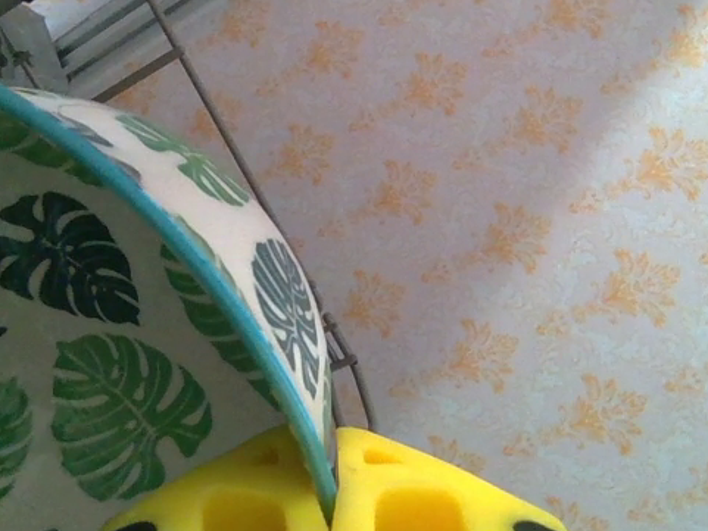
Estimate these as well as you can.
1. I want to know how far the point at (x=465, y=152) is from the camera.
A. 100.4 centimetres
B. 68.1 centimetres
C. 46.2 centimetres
C
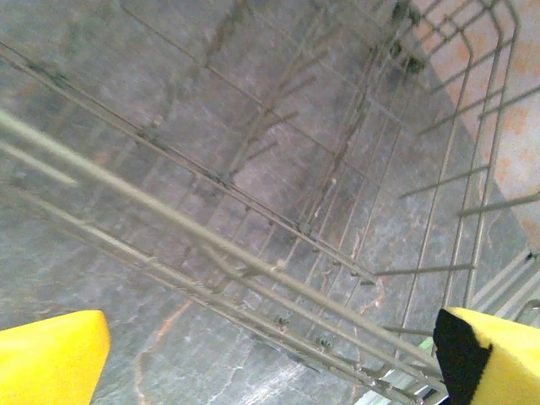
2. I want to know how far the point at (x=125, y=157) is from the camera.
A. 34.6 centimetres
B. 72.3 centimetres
A
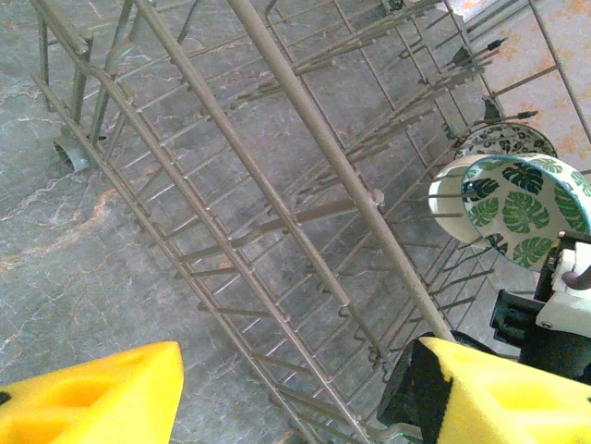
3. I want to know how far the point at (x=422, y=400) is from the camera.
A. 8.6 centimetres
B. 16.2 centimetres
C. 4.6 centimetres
A
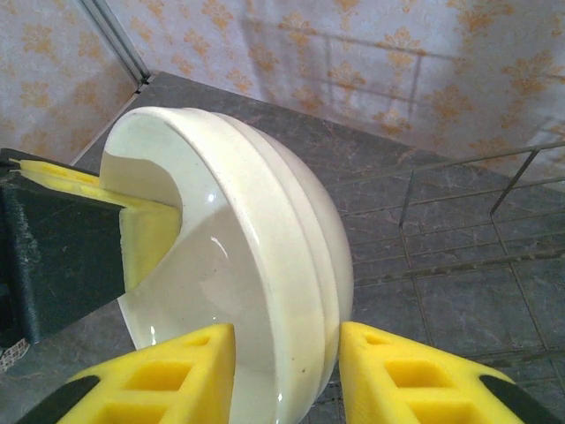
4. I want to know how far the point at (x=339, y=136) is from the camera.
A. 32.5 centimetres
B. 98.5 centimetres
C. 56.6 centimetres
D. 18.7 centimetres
C
